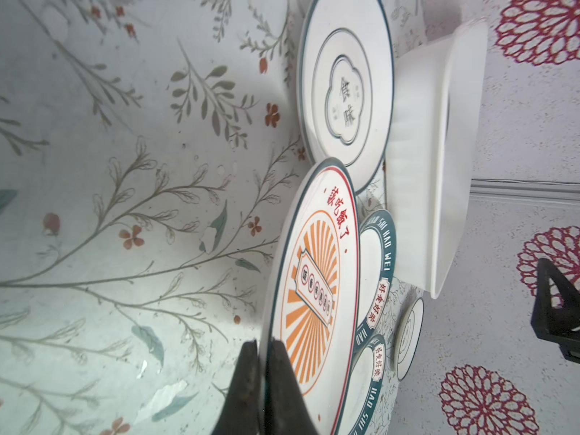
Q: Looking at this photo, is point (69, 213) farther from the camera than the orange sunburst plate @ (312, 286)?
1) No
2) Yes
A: 1) No
